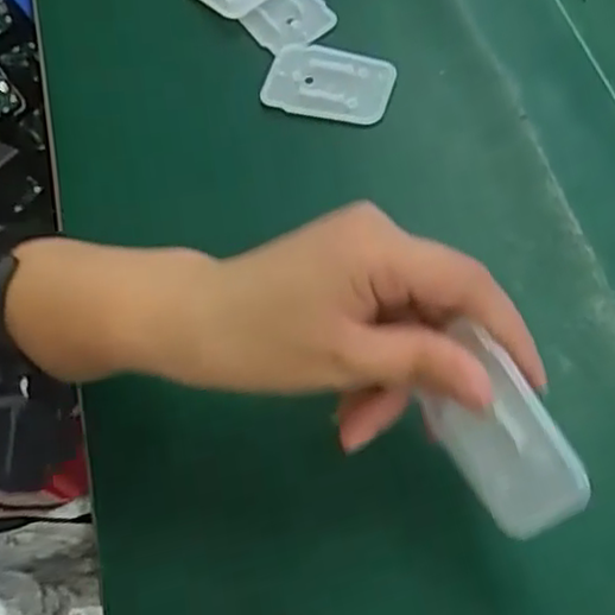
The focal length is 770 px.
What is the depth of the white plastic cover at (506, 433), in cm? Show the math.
Edges: (449, 326), (582, 511)
Actual size ≈ 7.5 cm
Size in pixels = √((582 − 449)² + (511 − 326)²) = 228 px
Depth = focal length × actual size / size in pixels = 770 × 7.5 / 228 = 25.3 cm
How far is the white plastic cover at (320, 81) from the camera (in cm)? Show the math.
Edges: (268, 71), (390, 99)
Actual size ≈ 6.9 cm
Size in pixels = √((390 − 268)² + (99 − 71)²) = 125 px
Depth = focal length × actual size / size in pixels = 770 × 6.9 / 125 = 42.5 cm
